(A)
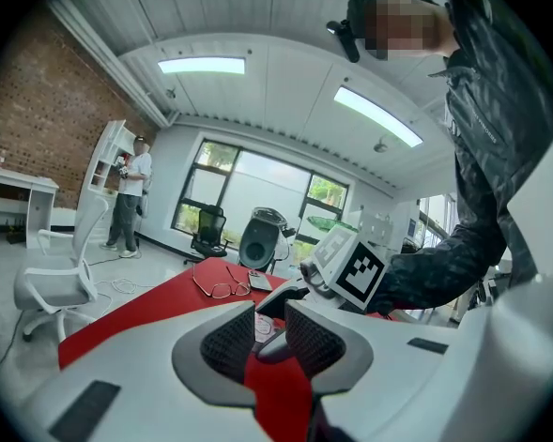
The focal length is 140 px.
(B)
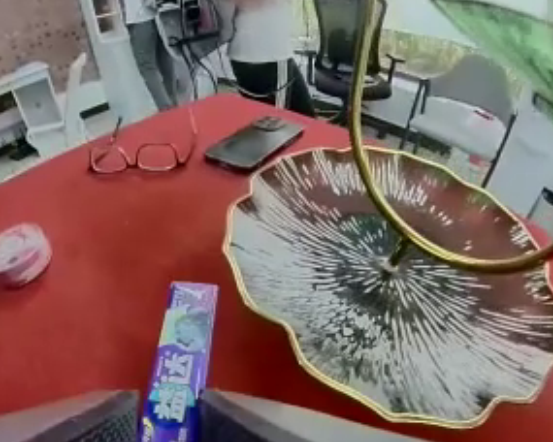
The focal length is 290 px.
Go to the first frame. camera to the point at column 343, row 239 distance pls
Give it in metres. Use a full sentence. The point at column 343, row 239 lies at roughly 0.17 m from the camera.
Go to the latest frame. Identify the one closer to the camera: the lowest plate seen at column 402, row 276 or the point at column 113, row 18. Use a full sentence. Of the lowest plate seen at column 402, row 276 and the point at column 113, row 18, nearest the camera position is the lowest plate seen at column 402, row 276.
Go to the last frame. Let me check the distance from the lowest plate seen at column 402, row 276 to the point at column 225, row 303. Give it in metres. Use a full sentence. A straight line from the lowest plate seen at column 402, row 276 to the point at column 225, row 303 would be 0.14 m long.
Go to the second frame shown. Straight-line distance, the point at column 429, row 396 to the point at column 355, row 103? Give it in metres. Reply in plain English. Straight-line distance, the point at column 429, row 396 to the point at column 355, row 103: 0.18 m.
